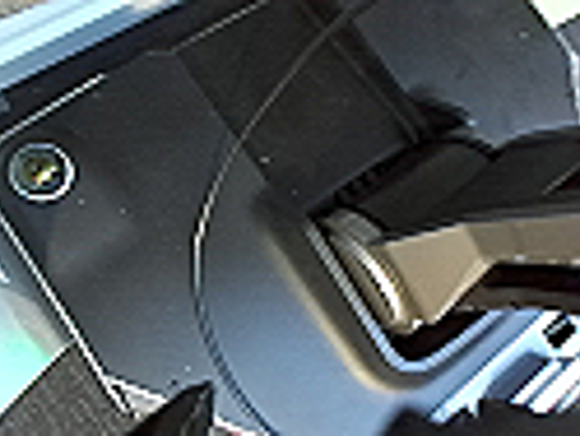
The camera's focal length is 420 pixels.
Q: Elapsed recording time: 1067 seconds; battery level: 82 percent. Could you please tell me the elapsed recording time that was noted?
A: The elapsed recording time noted was 1067 seconds.
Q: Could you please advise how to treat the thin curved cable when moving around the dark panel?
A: Move slowly and keep clear of the cable so that it doesn't get snagged or pulled.
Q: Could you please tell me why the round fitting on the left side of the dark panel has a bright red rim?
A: The rim of that round fitting isn't red; it looks pale and silvery.
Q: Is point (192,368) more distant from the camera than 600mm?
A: nope
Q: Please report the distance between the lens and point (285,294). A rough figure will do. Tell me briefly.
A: Around 401mm.
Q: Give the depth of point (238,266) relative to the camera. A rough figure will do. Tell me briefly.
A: Around 397mm.
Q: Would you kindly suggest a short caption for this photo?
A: Close-up of a dark panel with a thin curved cable
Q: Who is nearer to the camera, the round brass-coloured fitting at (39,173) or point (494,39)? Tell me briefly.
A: Looks like the round brass-coloured fitting at (39,173).
